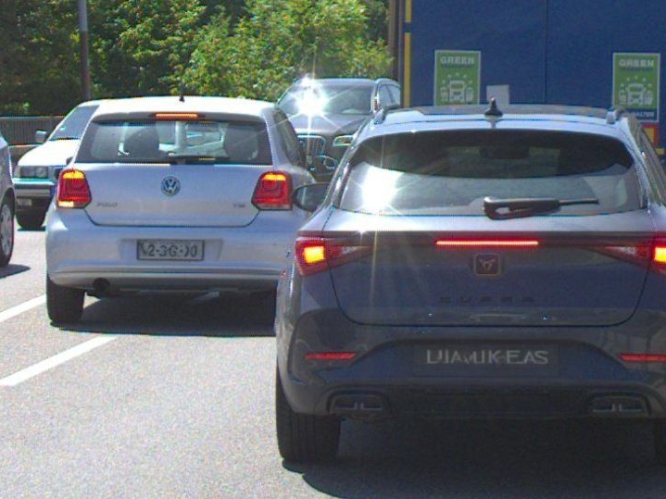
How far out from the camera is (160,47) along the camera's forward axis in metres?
65.8

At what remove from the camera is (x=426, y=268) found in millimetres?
11763

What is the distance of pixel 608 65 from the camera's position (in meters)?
27.3

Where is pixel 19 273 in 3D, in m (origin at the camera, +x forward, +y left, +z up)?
(25.37, 2.51, -0.19)

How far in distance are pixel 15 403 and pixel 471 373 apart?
14.0 ft

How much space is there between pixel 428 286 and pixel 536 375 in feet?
1.68

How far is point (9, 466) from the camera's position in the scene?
12917 mm

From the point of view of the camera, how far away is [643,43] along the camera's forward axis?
27188 millimetres

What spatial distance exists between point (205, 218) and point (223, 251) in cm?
23

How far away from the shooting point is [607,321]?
1165cm

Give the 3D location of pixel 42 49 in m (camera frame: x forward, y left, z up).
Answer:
(52.50, 4.83, 3.30)

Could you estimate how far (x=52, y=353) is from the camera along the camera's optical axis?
18.3m

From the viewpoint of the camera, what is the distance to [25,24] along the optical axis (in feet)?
170

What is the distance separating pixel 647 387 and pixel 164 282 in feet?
27.0

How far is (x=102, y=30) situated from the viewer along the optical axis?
57603 mm

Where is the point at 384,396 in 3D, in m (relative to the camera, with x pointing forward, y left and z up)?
(11.72, -0.19, -0.54)
